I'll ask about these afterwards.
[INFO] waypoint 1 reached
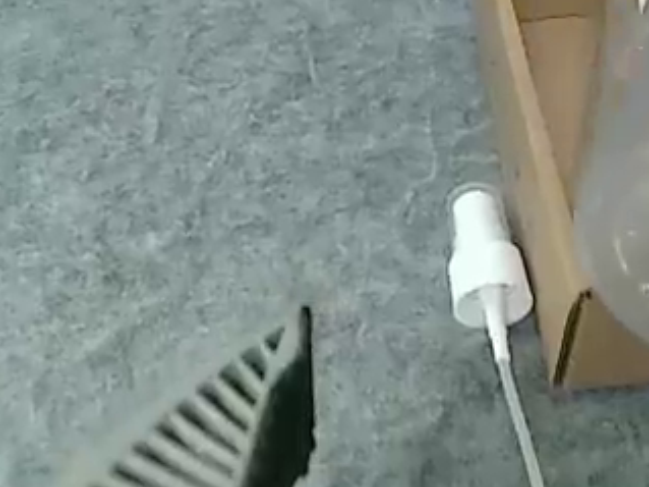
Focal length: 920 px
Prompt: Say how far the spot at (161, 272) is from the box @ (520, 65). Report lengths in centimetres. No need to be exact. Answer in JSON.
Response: {"value_cm": 13}

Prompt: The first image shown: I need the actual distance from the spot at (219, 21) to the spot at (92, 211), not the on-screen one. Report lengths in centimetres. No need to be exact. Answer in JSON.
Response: {"value_cm": 10}

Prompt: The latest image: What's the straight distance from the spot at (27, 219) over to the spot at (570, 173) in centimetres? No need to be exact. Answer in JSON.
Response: {"value_cm": 18}

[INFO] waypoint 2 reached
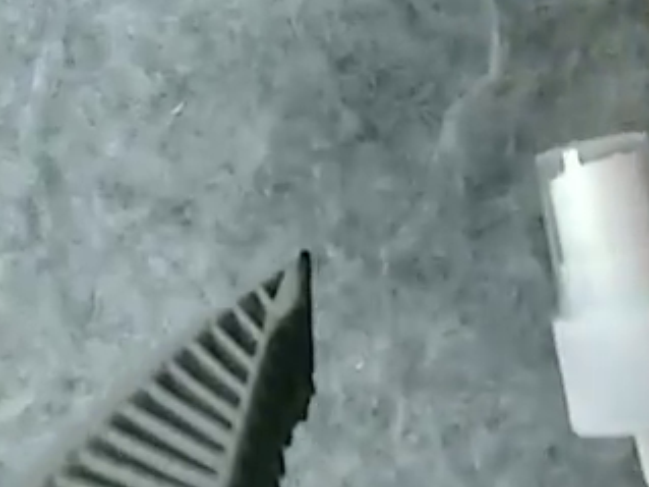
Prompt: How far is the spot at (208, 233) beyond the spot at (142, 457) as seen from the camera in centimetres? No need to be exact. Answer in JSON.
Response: {"value_cm": 7}

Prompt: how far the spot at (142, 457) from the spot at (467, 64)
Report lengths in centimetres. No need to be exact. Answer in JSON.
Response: {"value_cm": 9}

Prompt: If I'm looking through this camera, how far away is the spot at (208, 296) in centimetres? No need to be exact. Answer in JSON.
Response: {"value_cm": 17}

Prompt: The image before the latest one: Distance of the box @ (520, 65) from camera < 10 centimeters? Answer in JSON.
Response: {"value": false}

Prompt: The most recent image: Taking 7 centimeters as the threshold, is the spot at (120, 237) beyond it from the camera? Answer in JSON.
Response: {"value": true}

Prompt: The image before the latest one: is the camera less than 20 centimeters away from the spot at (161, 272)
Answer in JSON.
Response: {"value": false}

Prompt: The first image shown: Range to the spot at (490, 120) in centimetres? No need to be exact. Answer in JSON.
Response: {"value_cm": 32}

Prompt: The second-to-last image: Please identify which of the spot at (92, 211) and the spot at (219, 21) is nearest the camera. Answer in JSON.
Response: {"value": "spot at (92, 211)"}

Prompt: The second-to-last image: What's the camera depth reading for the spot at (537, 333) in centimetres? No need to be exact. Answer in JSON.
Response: {"value_cm": 27}

